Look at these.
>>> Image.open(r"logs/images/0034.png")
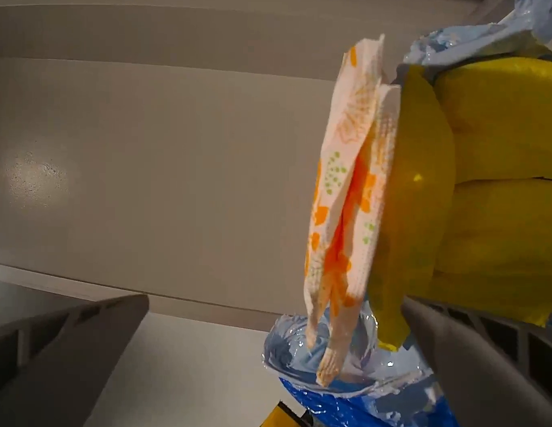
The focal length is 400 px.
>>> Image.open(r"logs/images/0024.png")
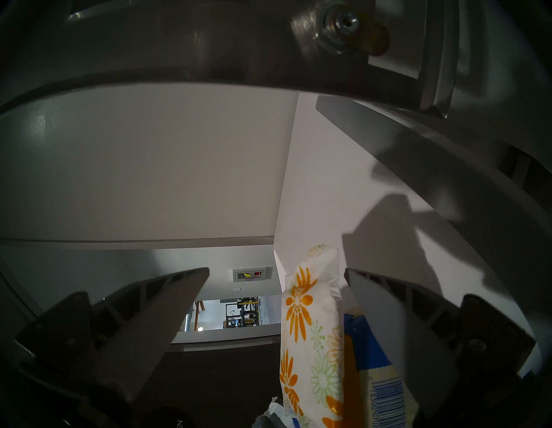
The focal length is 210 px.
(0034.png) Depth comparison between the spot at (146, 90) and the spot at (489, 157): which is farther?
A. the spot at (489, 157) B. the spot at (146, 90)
B

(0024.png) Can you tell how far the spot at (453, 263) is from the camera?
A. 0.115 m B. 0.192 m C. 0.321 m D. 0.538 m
A

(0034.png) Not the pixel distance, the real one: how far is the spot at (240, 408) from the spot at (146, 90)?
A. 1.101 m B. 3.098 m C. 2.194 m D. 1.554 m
C

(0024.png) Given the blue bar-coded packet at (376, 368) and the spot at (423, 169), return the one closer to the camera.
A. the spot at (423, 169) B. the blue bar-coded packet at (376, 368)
B

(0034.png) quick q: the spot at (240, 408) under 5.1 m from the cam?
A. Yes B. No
A

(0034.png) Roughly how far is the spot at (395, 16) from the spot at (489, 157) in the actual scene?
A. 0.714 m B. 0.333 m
B

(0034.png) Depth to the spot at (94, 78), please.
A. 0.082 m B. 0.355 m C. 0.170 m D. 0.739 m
D

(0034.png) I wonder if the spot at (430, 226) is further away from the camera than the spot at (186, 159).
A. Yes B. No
B

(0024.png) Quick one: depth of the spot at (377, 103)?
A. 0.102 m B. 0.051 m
A

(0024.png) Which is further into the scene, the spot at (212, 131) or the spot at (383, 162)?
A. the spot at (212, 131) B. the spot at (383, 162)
A

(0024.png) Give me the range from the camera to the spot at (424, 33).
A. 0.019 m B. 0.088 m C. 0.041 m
B

